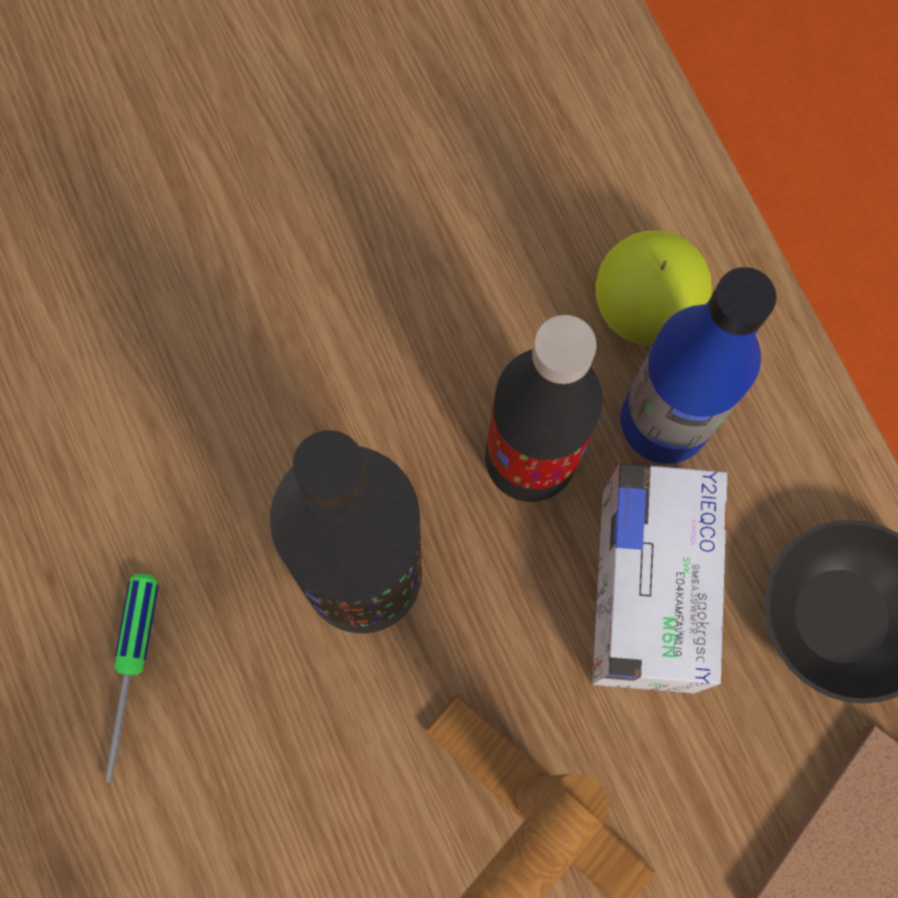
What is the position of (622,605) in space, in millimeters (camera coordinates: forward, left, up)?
(768, -100, -91)

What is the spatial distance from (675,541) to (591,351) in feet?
0.581

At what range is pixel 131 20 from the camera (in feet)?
3.105

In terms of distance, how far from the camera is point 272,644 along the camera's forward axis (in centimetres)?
84.0

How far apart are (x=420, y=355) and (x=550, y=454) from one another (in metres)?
0.178

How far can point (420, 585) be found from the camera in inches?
33.46

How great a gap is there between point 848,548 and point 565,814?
13.74 inches

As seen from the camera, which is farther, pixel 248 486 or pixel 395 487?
pixel 248 486

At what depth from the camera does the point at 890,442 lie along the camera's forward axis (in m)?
1.810

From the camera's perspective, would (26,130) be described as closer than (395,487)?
No

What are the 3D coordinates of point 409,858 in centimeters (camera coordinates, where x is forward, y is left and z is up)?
(80.9, 2.4, -25.0)

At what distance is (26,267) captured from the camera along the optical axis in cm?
89.9

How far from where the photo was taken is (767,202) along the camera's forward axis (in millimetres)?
1894

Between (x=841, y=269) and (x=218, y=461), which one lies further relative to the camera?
(x=841, y=269)

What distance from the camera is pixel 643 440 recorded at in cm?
84.4

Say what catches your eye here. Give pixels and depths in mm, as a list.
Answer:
- box (661, 579): 772 mm

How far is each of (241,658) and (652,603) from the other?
26.2 centimetres

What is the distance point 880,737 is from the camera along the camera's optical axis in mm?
810
